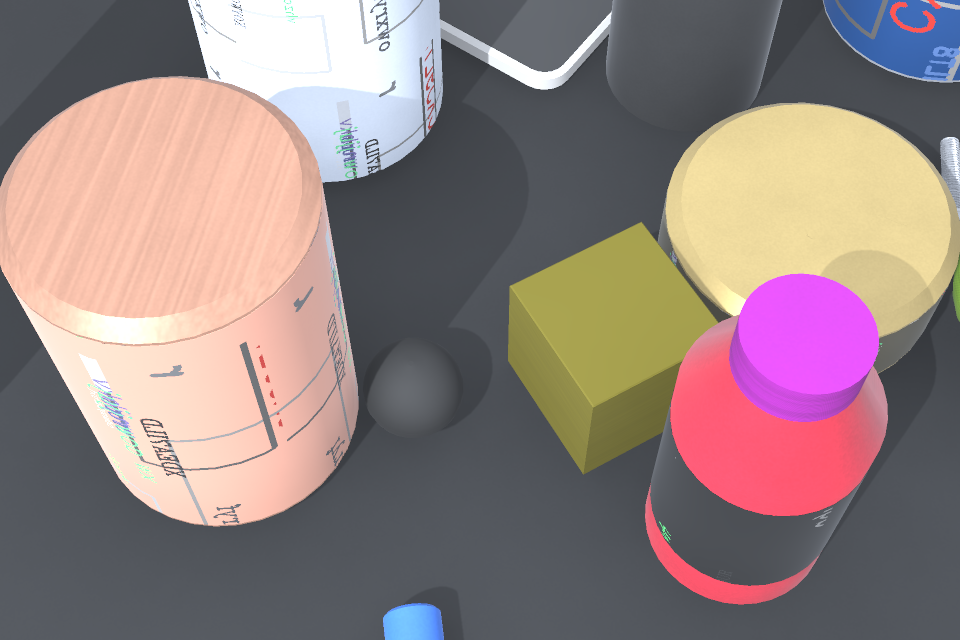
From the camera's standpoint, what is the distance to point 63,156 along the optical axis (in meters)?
0.313

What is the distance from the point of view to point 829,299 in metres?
0.299

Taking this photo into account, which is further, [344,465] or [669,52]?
[669,52]

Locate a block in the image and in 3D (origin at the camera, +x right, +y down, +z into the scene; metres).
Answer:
(605, 342), at (0.033, 0.006, 0.365)

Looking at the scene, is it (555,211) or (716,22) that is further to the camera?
(555,211)

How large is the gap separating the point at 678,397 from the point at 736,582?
0.065m

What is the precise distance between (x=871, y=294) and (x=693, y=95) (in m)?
0.095

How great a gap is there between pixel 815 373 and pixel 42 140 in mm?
181

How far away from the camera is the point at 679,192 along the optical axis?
1.311ft

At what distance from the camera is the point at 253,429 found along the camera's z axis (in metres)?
0.337

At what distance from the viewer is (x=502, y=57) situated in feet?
1.514

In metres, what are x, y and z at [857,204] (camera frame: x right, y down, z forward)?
(0.109, -0.033, 0.396)

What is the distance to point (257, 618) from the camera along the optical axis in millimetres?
371

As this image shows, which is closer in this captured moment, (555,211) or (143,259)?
(143,259)

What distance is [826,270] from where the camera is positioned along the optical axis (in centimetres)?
38.5

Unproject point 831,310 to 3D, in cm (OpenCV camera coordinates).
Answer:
(7.6, -0.2, 29.8)

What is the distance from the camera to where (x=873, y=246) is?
38.9 centimetres
